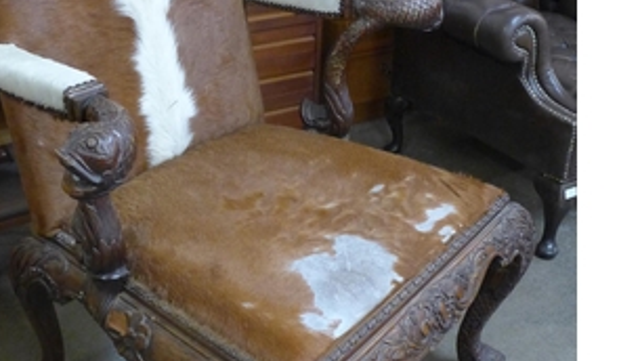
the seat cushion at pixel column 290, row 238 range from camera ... 149 centimeters.
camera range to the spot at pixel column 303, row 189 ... 162 centimeters.
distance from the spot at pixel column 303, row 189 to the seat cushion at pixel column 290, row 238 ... 15 centimeters.
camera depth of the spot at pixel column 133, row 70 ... 174 centimeters.
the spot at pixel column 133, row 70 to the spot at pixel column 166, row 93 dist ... 8 centimeters.
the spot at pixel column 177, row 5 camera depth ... 180 centimeters.
